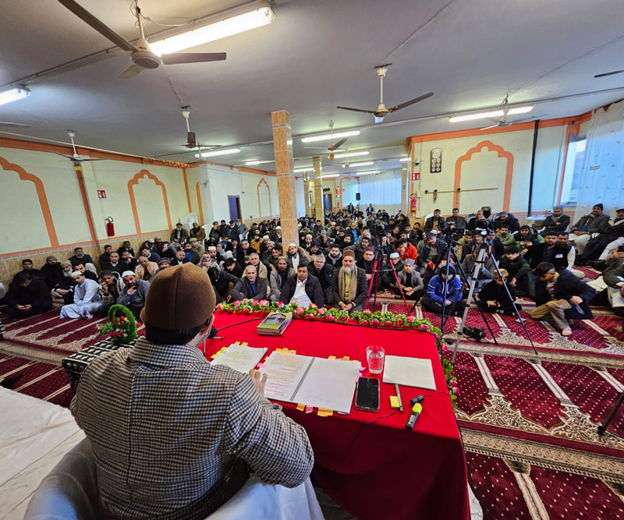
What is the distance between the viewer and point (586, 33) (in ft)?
10.8

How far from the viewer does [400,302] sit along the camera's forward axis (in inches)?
185

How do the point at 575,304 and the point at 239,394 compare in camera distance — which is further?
the point at 575,304

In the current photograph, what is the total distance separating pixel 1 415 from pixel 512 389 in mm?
4440

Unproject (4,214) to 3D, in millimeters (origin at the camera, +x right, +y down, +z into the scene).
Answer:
(-6943, -1021, 6004)

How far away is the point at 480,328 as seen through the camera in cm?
336

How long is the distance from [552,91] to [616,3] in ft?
10.2

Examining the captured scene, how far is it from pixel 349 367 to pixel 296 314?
0.79 m

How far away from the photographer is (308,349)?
168 centimetres

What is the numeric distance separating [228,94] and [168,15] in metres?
1.99

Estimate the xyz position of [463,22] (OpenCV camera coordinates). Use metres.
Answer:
(1.66, -2.60, 2.91)

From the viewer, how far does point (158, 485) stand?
2.48 feet

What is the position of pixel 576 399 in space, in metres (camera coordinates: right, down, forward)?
(2.25, 1.18, 2.26)

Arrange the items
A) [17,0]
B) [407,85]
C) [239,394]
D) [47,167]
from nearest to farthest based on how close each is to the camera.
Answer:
[239,394] → [17,0] → [407,85] → [47,167]

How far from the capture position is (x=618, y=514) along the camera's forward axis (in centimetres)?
147

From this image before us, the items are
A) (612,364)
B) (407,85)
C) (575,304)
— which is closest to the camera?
(612,364)

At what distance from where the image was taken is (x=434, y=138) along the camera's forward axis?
28.5 ft

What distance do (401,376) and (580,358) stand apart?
9.07 feet

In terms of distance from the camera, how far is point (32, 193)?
253 inches

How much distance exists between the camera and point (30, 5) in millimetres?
2238

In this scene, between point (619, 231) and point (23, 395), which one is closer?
point (23, 395)

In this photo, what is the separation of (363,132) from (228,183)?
6.87 m

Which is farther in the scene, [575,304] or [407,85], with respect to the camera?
[407,85]
